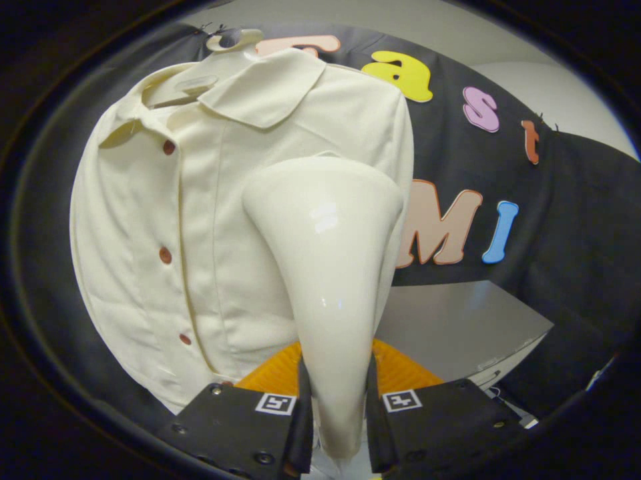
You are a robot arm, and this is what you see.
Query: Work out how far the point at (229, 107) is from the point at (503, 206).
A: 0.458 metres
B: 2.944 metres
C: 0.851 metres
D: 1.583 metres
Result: C
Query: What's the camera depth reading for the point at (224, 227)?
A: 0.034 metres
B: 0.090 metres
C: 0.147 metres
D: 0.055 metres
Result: C
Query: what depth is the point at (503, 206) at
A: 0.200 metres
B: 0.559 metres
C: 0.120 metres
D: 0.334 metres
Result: B
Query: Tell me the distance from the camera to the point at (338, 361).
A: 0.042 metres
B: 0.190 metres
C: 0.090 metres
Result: C
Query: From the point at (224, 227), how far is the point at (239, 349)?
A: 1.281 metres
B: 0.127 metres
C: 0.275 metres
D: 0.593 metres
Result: B
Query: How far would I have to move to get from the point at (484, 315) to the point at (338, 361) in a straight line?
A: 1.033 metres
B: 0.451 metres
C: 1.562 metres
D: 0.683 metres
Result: B
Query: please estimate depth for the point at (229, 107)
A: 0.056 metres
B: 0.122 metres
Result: B
